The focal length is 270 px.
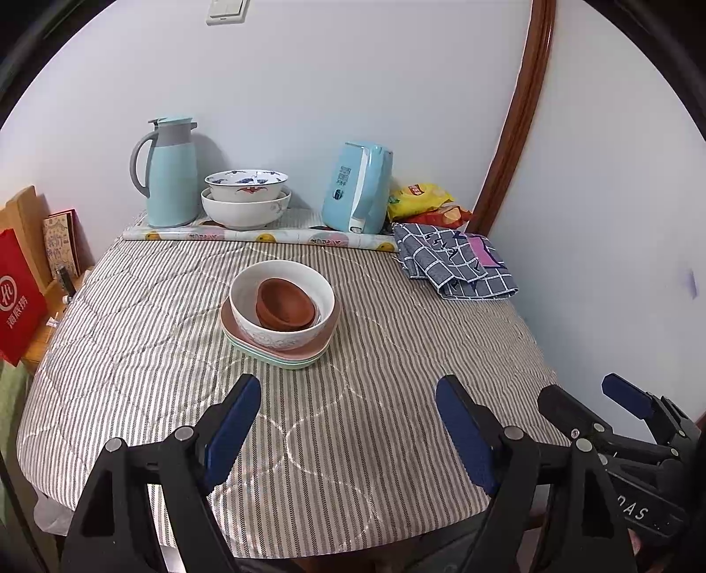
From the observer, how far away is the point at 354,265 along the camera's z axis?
0.511 meters

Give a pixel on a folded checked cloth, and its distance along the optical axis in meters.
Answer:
(455, 260), 0.542 meters

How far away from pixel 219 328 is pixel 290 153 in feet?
1.510

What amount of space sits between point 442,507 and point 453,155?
0.793 metres

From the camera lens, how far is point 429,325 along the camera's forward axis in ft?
1.398

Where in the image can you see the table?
[133,331]

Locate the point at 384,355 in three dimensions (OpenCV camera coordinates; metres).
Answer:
(0.048, 0.066, 0.363)

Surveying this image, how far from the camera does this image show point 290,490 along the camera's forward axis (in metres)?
0.213

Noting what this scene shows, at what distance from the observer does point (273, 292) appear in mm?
312

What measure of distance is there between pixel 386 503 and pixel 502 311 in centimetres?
45.3

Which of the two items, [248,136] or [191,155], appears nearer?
[191,155]

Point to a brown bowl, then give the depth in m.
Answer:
(285, 304), 0.318 m

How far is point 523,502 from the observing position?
4.5 cm

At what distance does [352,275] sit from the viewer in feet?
1.597

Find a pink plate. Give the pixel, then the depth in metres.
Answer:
[283, 353], 0.287 metres

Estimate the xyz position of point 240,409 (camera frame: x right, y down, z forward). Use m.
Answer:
(-0.041, 0.039, 0.092)

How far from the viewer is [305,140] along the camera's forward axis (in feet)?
1.816

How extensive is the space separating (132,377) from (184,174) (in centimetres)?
41.4

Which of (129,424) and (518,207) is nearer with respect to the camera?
(129,424)

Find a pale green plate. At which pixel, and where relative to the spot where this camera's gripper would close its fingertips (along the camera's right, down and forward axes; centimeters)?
(260, 356), offset (-10.0, 2.2, 16.1)

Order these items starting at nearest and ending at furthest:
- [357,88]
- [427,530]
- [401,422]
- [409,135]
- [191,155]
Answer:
[427,530], [401,422], [191,155], [357,88], [409,135]

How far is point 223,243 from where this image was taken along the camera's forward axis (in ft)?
1.572

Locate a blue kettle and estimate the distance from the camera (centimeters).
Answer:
(358, 187), 50.6 centimeters
